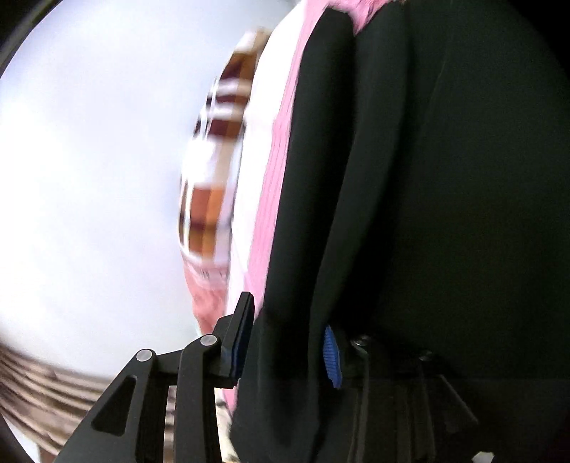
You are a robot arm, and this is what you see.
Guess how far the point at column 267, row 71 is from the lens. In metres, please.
0.296m

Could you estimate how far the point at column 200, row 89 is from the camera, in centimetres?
44.4cm

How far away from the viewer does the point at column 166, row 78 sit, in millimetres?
393mm

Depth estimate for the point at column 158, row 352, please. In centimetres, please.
84.8cm

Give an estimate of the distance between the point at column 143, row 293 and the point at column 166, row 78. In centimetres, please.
71.7cm

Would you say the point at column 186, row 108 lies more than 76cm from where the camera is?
no

